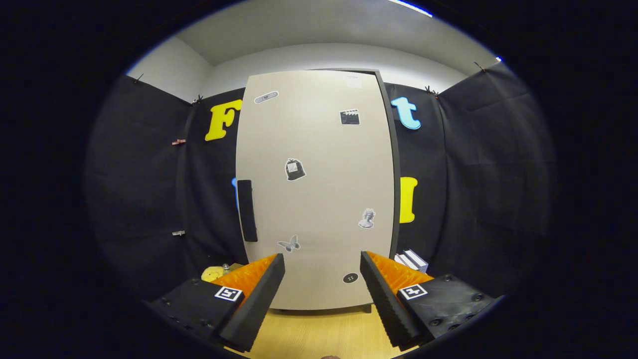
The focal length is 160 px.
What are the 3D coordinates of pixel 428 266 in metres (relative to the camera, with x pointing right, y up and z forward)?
(0.791, -0.694, 0.896)

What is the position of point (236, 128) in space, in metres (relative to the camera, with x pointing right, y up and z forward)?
(-0.513, 0.386, 0.811)

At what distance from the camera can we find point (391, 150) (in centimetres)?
33.3

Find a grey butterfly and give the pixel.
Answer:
(290, 244)

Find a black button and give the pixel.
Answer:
(350,277)

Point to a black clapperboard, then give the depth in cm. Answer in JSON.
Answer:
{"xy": [350, 116], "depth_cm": 32.2}

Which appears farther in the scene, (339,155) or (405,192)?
(405,192)

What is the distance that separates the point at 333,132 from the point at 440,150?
951mm

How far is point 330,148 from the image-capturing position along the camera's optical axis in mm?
316

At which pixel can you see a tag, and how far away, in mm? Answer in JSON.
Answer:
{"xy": [294, 169], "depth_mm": 307}

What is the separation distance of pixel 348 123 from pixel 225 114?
0.915m

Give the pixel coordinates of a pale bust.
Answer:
(367, 218)

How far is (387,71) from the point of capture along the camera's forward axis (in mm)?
850

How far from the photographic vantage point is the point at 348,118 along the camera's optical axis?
1.054 feet

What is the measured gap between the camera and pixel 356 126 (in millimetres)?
323

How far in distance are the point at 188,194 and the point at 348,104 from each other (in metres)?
1.094

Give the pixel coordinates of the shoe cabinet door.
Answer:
(319, 189)

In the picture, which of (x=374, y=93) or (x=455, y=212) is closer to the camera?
(x=374, y=93)

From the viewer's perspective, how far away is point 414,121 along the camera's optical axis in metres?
0.851

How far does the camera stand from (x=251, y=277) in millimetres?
95

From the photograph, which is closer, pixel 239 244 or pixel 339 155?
pixel 339 155

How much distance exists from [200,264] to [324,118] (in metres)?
1.221

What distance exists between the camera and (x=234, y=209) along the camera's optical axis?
81.6cm
